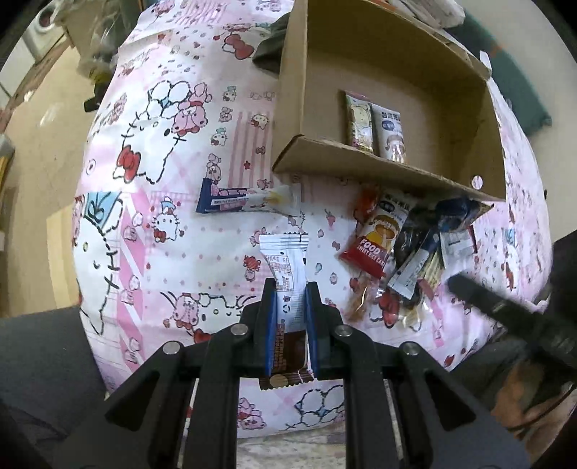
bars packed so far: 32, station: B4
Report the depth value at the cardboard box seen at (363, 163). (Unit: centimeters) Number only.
14.6
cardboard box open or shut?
open
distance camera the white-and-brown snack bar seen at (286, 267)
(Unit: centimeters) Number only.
12.0
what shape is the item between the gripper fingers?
long, flat rectangle
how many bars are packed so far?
32 bars
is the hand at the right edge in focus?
No, it looks blurry compared with the cloth and wrappers.
